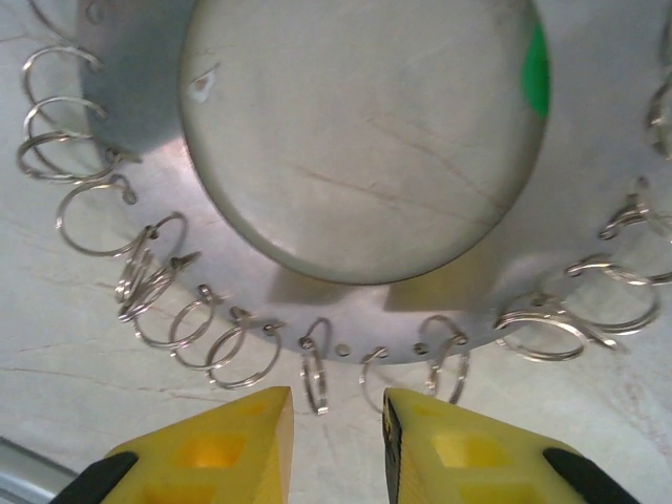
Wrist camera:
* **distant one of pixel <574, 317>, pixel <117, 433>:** Pixel <117, 433>
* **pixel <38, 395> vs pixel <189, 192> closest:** Pixel <189, 192>
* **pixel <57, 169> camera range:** 0.119 metres
